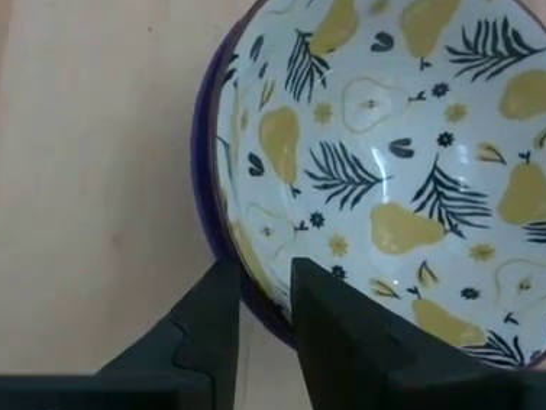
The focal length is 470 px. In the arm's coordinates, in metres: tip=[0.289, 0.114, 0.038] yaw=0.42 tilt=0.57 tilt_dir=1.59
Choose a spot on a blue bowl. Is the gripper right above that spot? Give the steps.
Blue bowl: at (264, 307)
Going straight down, the gripper lands at: (264, 271)
Error right in the image ≈ -0.001 m
Error up in the image ≈ -0.008 m
Image right, in the arm's axes = (cos(yaw), sin(yaw)) = (cos(0.42), sin(0.42)) = (0.913, 0.408)
Image up, in the arm's axes = (-sin(yaw), cos(yaw)) = (-0.408, 0.913)
Move = error right * image right + error up * image up = -0.001 * (0.913, 0.408) + (-0.008) * (-0.408, 0.913) = (0.002, -0.008) m
New position = tip + move = (0.289, 0.114) + (0.002, -0.008) = (0.291, 0.106) m
Distance to move = sqrt(0.002^2 + (-0.008)^2) = 0.008 m
Lined up (within 0.02 m)? 0.008 < 0.02, so yes
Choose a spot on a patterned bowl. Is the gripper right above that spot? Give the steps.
Patterned bowl: at (409, 160)
Going straight down, the gripper lands at: (264, 271)
Error right in the image ≈ 0.057 m
Error up in the image ≈ 0.035 m
Image right, in the arm's axes = (cos(yaw), sin(yaw)) = (cos(0.42), sin(0.42)) = (0.913, 0.408)
Image up, in the arm's axes = (-sin(yaw), cos(yaw)) = (-0.408, 0.913)
Move = error right * image right + error up * image up = 0.057 * (0.913, 0.408) + 0.035 * (-0.408, 0.913) = (0.038, 0.055) m
New position = tip + move = (0.289, 0.114) + (0.038, 0.055) = (0.327, 0.169) m
Distance to move = sqrt(0.038^2 + 0.055^2) = 0.067 m
Lined up (within 0.02 m)? 0.067 >= 0.02, so no
